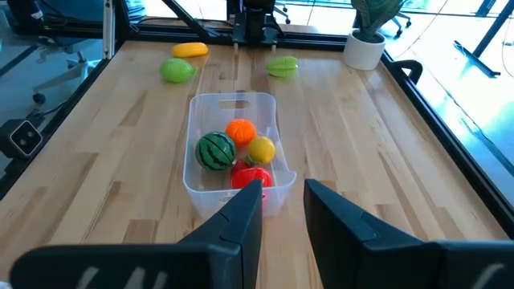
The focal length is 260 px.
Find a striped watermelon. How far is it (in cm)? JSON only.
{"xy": [214, 149], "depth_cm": 38.6}
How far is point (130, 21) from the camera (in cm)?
73.5
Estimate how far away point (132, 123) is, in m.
0.465
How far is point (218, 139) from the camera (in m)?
0.394
